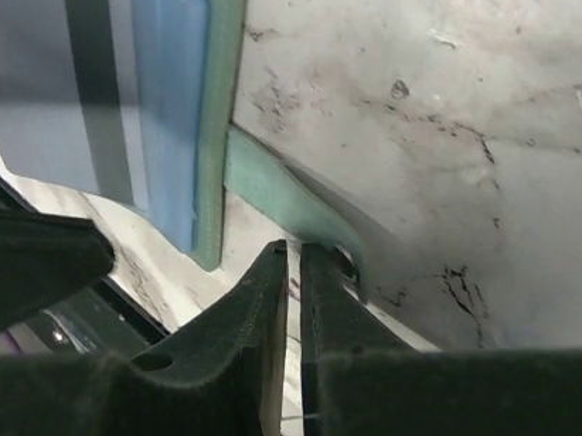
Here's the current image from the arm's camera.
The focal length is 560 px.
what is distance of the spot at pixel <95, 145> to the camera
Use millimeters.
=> 177 mm
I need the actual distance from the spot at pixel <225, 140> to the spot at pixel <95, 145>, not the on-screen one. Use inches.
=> 2.1 in
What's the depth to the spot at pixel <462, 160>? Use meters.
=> 0.107 m
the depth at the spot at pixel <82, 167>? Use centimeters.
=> 18.6 cm
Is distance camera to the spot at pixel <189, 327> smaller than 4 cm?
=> no
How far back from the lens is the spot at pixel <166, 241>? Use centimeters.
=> 21.0 cm
